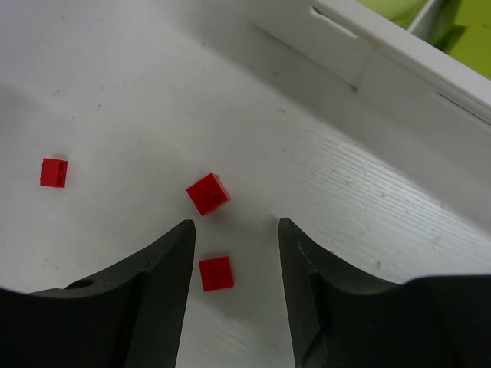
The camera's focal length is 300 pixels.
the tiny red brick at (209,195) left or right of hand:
Left.
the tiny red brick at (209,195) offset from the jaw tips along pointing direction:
0.7 inches.
